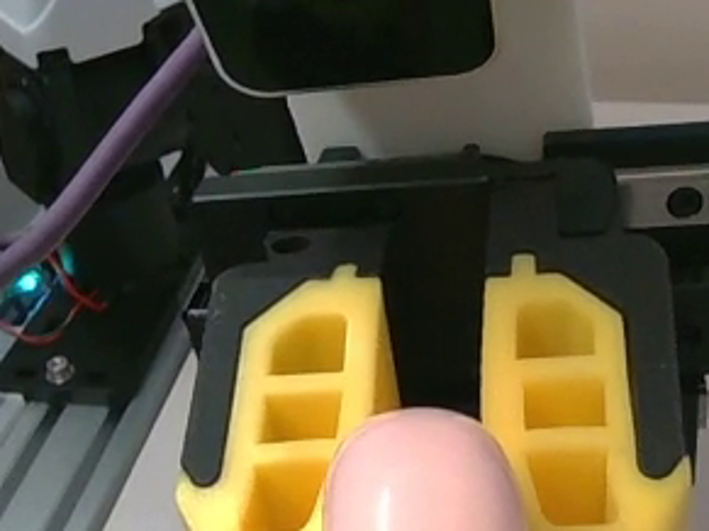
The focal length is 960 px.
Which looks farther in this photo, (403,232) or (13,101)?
(13,101)

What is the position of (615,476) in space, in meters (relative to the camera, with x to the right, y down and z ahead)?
(0.030, 0.024, 0.105)

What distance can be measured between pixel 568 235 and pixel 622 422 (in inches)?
1.43

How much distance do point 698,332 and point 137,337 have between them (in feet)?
1.180

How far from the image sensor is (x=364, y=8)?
0.133 metres

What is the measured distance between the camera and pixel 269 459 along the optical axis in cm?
11.9

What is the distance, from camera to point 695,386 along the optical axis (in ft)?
0.559

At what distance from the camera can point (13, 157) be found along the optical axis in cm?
46.8

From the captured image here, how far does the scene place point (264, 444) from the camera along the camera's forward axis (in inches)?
4.78

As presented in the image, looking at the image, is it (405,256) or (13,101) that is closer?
(405,256)

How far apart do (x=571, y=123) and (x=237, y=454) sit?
8.5cm

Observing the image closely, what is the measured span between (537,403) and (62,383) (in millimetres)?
376

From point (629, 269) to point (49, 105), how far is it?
36.3 centimetres

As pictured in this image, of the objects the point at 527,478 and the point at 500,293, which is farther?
the point at 500,293

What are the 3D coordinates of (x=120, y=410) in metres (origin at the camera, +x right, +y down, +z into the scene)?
(-0.109, 0.069, 0.454)

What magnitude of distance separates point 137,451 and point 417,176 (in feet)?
1.013

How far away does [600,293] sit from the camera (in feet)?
0.415

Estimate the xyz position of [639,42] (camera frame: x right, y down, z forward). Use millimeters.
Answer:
(215, -167, 721)

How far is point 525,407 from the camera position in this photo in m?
0.116

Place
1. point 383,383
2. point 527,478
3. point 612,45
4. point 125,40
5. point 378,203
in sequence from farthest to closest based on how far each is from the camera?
1. point 612,45
2. point 125,40
3. point 378,203
4. point 383,383
5. point 527,478

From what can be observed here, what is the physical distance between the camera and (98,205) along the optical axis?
477 mm

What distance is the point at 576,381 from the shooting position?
0.116 metres

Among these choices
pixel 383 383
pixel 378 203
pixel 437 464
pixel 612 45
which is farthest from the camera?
pixel 612 45
